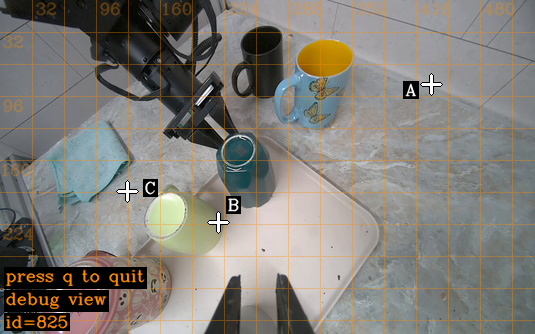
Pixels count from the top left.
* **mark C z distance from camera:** 387 millimeters
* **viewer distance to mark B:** 312 millimeters
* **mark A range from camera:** 388 millimeters
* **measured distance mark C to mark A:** 663 millimeters
